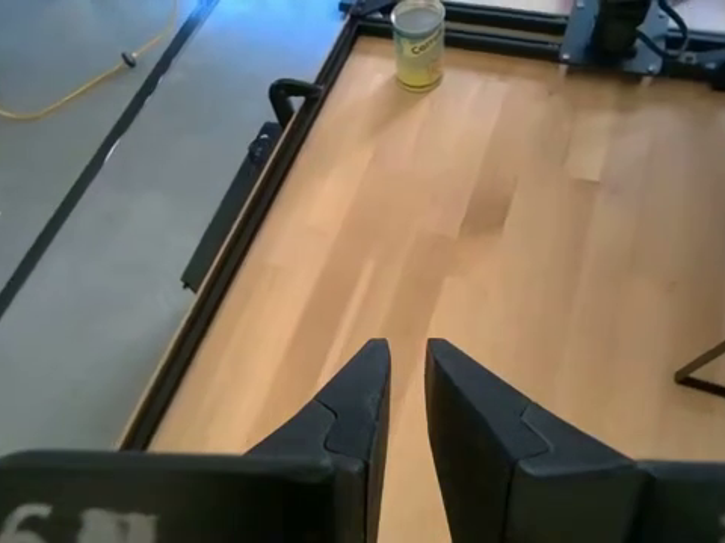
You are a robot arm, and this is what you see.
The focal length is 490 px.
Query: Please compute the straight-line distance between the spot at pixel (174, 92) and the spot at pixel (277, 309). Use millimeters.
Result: 1755 mm
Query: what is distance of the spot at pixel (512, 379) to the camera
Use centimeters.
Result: 50.1 cm
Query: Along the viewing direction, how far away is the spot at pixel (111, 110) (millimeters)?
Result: 1991 mm
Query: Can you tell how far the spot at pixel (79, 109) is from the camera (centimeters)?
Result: 202.1 cm
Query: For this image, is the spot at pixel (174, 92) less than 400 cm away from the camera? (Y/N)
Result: Y
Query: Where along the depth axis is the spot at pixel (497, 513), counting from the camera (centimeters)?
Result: 6.3 cm
